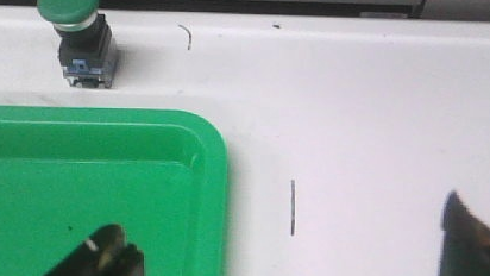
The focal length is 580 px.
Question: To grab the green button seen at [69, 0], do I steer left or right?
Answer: It's left for the green button seen at [69, 0].

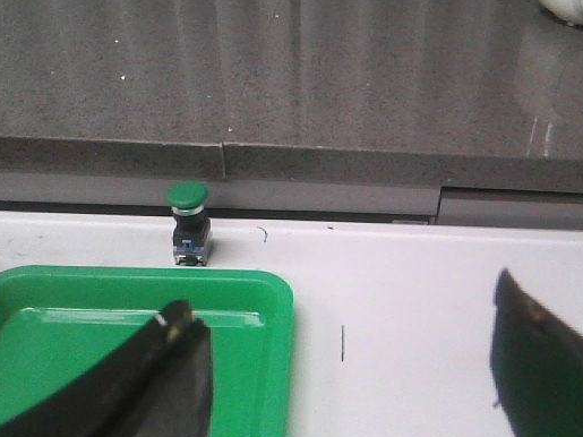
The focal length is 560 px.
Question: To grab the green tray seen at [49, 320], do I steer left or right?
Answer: It's left for the green tray seen at [49, 320].

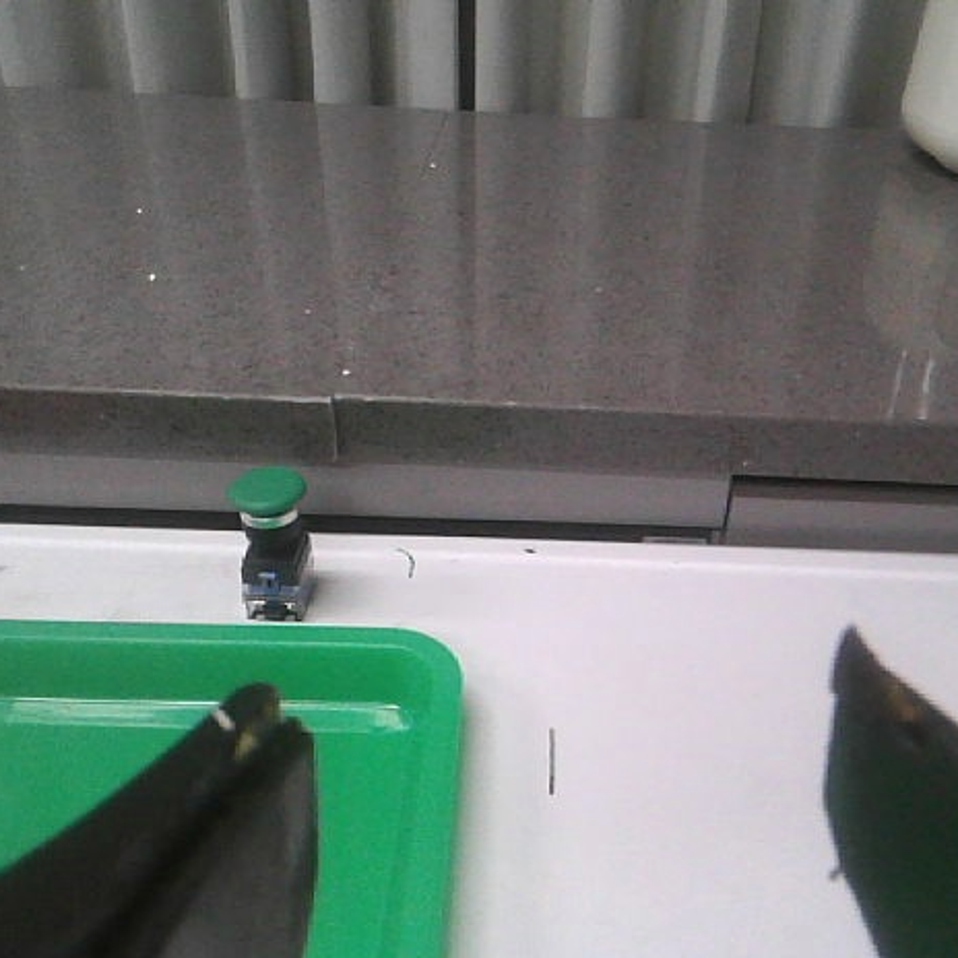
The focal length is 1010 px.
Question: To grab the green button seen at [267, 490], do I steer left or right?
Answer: It's left for the green button seen at [267, 490].

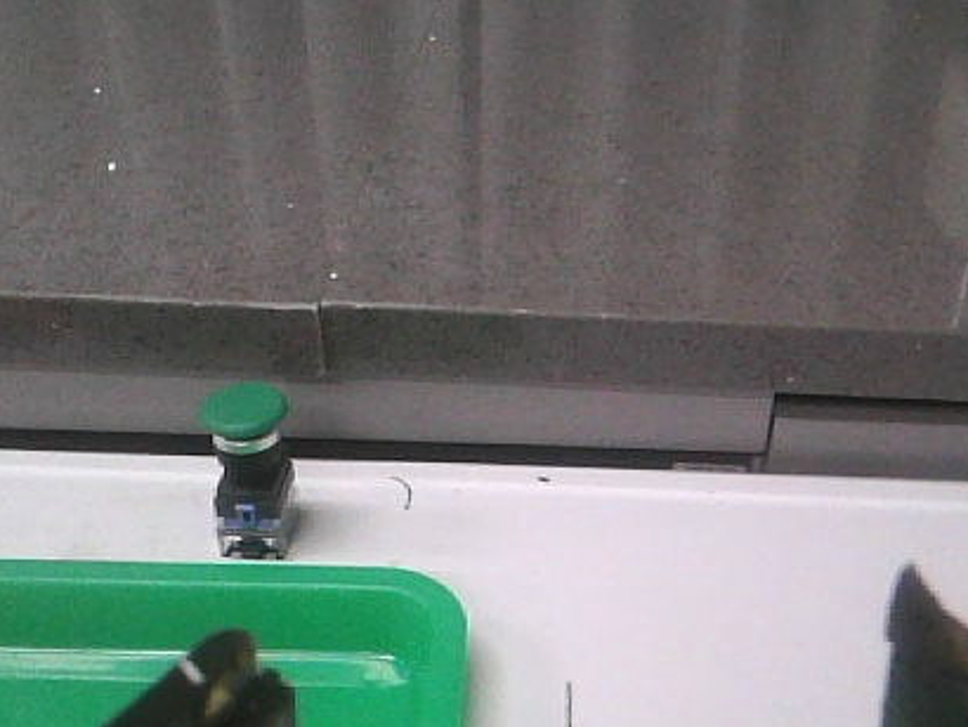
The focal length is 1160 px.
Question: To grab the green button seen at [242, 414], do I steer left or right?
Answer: It's left for the green button seen at [242, 414].

